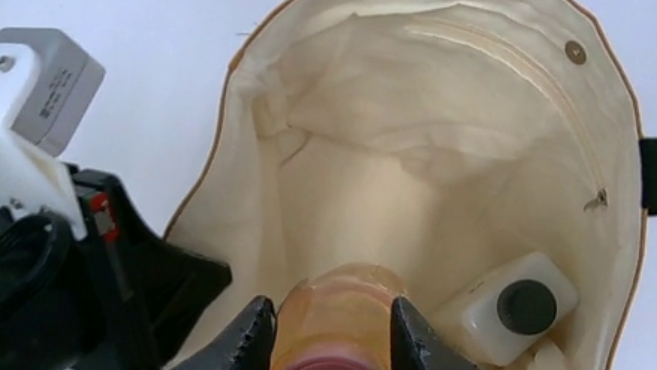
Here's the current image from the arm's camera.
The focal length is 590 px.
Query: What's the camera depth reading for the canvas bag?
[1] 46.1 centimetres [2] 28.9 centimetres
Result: 1
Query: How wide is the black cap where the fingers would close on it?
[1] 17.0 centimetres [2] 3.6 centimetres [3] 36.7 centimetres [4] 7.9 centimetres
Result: 2
